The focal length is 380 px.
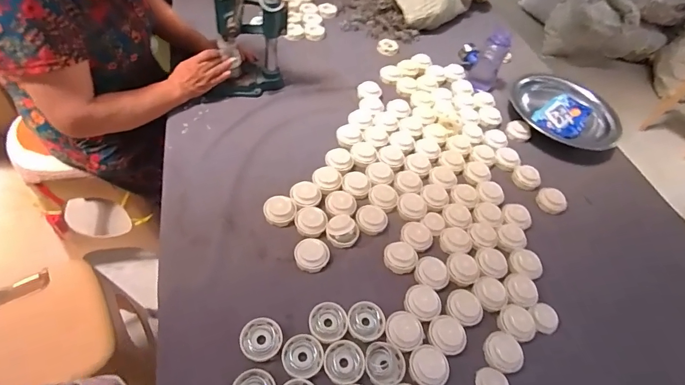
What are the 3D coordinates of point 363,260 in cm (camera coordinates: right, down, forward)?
(3.7, 12.3, 69.0)

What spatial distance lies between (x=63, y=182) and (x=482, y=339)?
39.66 inches

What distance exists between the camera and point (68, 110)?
68.6cm

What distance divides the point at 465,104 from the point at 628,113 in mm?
1543

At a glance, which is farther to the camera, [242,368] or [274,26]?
[274,26]

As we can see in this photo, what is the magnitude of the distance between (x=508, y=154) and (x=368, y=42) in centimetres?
51.2

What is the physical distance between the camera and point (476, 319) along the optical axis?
0.617 metres

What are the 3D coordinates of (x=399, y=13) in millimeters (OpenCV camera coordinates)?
(171, -536, 1138)

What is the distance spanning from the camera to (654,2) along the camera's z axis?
6.777 ft

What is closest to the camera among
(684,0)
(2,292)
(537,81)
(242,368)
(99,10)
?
(242,368)

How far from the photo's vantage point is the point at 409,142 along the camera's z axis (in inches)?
33.77

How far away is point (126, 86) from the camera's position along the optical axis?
78.6cm

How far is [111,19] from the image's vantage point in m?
0.730

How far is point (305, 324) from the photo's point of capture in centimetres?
58.8

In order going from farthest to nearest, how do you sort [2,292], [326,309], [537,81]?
[537,81] → [2,292] → [326,309]

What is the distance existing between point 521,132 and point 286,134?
565 mm

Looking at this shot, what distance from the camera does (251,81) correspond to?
90.2 centimetres

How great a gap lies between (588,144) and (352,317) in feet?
2.274

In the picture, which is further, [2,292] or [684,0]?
[684,0]

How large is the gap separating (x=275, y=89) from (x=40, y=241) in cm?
103.5

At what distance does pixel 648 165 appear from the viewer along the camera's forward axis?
1730 mm

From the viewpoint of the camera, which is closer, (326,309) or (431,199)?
(326,309)

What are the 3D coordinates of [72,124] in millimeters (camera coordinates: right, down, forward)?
(-499, -126, 703)
